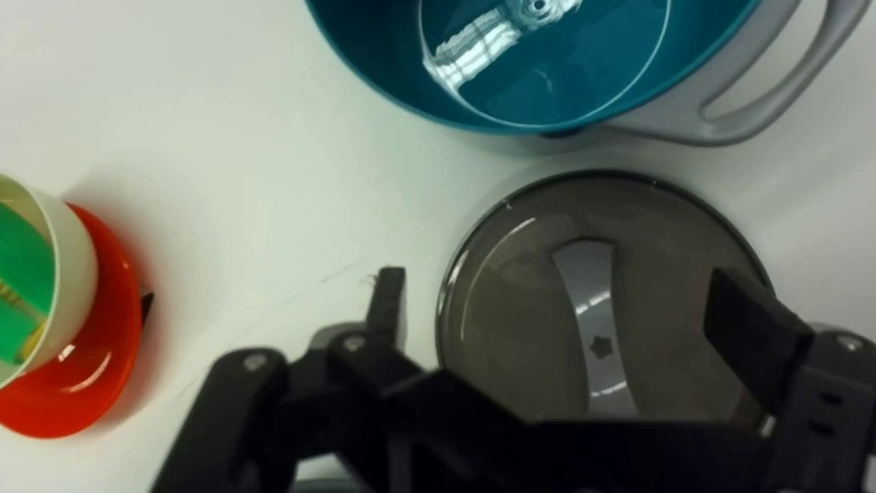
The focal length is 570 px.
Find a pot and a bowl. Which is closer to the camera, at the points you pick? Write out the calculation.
Pot: at (363, 26), depth ≈ 16.9 cm
Bowl: at (73, 274), depth ≈ 20.0 cm
Compare the depths: 16.9 < 20.0
Closer: pot
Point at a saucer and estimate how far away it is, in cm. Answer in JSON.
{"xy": [103, 369], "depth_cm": 22.3}
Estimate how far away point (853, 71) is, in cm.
18.3
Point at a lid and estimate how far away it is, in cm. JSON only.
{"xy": [664, 307], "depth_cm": 18.8}
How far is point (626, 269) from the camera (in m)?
0.191
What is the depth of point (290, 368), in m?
0.114
